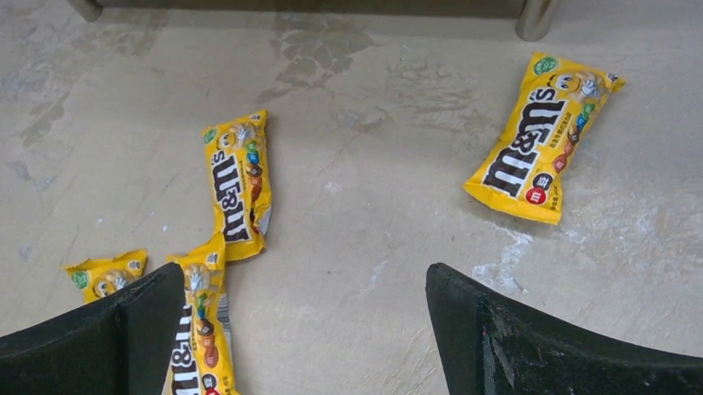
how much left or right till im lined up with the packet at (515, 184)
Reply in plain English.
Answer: Compared with the fingertips, the packet at (515, 184) sits off to the side by 143 millimeters right.
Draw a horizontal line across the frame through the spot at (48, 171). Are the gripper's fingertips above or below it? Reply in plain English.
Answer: The gripper's fingertips appear below the spot at (48, 171) in the frame.
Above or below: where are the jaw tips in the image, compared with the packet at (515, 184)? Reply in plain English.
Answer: The jaw tips appear below the packet at (515, 184) in the image.
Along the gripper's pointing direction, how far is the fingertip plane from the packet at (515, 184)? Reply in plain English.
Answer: In the gripper's forward direction, the gap from the tips to the packet at (515, 184) measures 119 millimeters.
